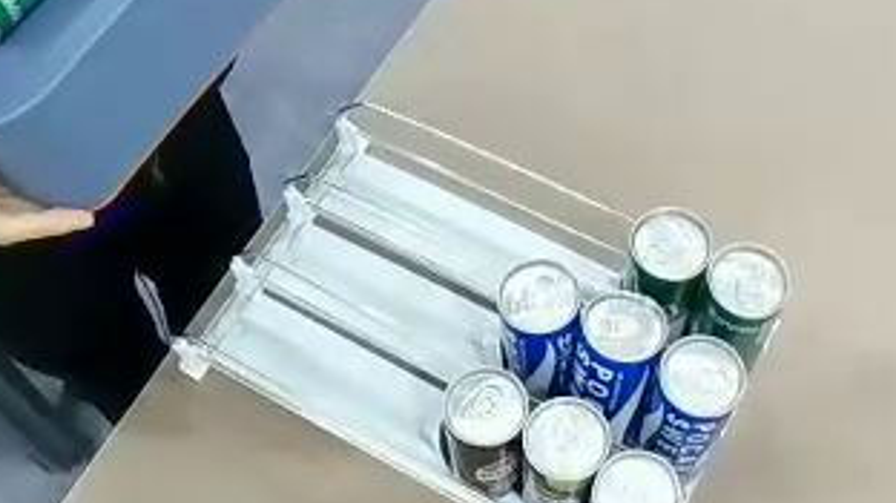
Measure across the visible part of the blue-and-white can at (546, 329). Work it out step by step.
Physical size: about 4.3 cm
Opposite edges: (501, 329), (572, 329)
Apparent size = 572 - 501 = 71 px
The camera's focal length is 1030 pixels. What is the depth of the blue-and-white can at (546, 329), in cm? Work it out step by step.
Distance from the camera = focal length * physical size / apparent size = 1030 * 4.3 / 71 = 62.4 cm
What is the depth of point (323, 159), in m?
0.824
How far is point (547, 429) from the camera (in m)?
0.596
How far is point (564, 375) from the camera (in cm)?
65.1
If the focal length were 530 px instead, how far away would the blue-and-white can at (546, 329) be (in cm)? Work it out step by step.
Distance from the camera = focal length * physical size / apparent size = 530 * 4.3 / 71 = 32.1 cm
